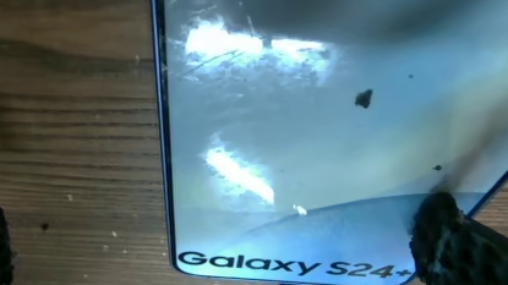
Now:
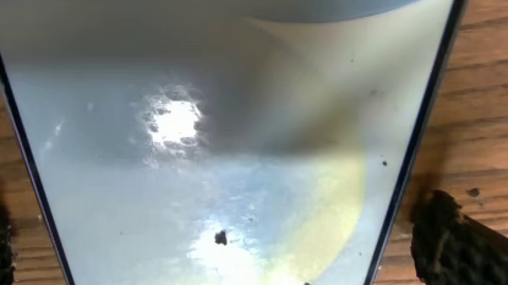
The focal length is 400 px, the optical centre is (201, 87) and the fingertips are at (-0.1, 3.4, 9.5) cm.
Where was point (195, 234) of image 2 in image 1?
[336, 89]
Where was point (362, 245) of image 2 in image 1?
out of view
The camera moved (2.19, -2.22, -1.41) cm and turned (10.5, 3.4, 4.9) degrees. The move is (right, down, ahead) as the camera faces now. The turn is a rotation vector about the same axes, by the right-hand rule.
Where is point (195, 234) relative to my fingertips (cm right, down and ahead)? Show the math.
Match in image 1: (336, 89)
Lens distortion: small
With the camera's turn undone = (336, 89) rotated by (-10.5, -3.4, -4.9) degrees = (315, 152)
Disparity in x = 315 − 195 = 120 px
Pixels from centre = 315 − 201 = 114 px
Depth = (focal length × move right − pixels from centre × move ahead) / disparity = (400 × 2.19 − 114 × (-1.41)) / 120 = (876 − (-160.74)) / 120 = 1036.74 / 120 = 8.6 cm
Right of the camera = (x − centre x) × depth / focal length = (195 − 201) × 8.6 / 400 = -0.1 cm
Down from the camera = (y − centre y) × depth / focal length = (234 − 87) × 8.6 / 400 = 3.2 cm
From the fingertips = (right, down, depth) − fingertips = (-0.1, 3.2, 8.6) − (-0.1, 3.4, 9.5) = (0.0, -0.2, -0.9) cm
If I closed now, would that point be between the fingertips? yes
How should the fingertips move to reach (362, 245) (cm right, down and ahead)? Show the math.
Match in image 1: out of view, so can't triangulate
Depth ≈ 9.2 cm
Right of the camera = (x − centre x) × depth / focal length = (362 − 201) × 9.2 / 400 = 3.7 cm
Down from the camera = (y − centre y) × depth / focal length = (245 − 87) × 9.2 / 400 = 3.6 cm
From the fingertips = (right, down, depth) − fingertips = (3.7, 3.6, 9.2) − (-0.1, 3.4, 9.5) = (3.8, 0.2, -0.3) cm
If I closed now, would that point be between the fingertips? maybe
